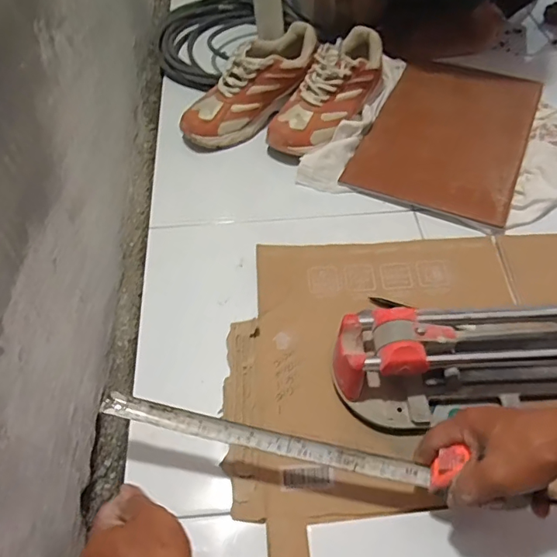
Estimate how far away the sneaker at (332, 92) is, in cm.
81.8
